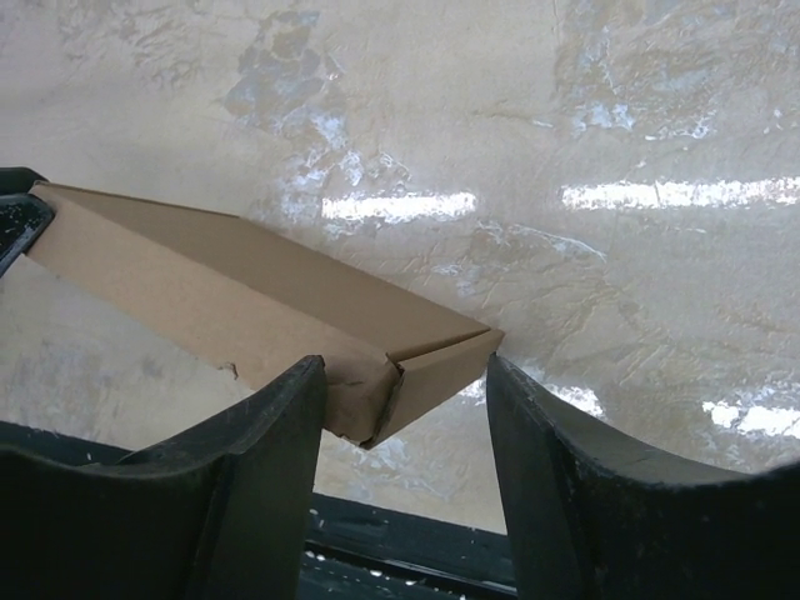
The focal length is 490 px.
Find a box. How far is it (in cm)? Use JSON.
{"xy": [243, 296], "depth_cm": 17.2}
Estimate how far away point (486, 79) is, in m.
0.266
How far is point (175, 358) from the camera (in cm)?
37.6
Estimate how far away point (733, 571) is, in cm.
4.2
